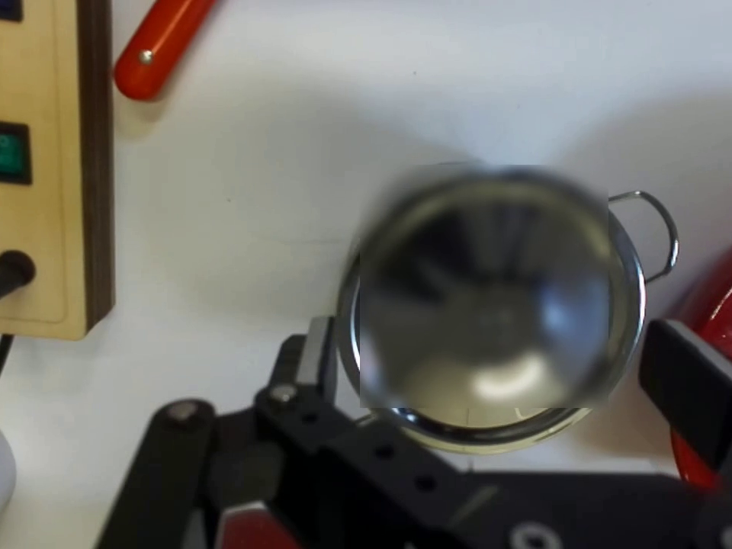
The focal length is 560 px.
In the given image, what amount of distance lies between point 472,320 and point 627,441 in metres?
0.149

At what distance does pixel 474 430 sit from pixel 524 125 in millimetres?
125

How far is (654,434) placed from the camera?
0.896 feet

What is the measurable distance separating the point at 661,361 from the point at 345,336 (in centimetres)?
9.3

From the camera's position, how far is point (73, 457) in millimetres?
272

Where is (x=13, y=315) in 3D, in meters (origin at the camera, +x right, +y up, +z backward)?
(-0.136, -0.016, -0.220)

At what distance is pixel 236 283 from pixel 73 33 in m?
0.111

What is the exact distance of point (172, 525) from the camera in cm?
8.3

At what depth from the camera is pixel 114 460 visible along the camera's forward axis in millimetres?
273

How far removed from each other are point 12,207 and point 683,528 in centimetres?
22.7

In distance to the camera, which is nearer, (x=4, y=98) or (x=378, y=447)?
(x=378, y=447)

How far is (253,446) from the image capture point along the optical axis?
0.112m

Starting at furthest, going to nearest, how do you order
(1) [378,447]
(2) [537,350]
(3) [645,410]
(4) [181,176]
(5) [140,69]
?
(3) [645,410], (4) [181,176], (5) [140,69], (2) [537,350], (1) [378,447]

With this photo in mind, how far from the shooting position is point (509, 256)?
0.176 meters

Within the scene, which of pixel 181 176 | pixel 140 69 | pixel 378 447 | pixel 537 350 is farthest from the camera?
pixel 181 176

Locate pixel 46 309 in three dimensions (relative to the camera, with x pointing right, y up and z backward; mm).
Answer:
(-124, -13, -220)

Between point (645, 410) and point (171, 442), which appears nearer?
point (171, 442)

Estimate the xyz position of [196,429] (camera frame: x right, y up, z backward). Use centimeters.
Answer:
(-3.1, -2.9, -10.4)

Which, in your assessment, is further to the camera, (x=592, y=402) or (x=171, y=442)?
(x=592, y=402)

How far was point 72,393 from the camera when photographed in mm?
263

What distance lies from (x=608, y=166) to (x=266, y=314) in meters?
0.162

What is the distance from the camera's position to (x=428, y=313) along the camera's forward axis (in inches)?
7.14

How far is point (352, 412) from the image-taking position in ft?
0.873
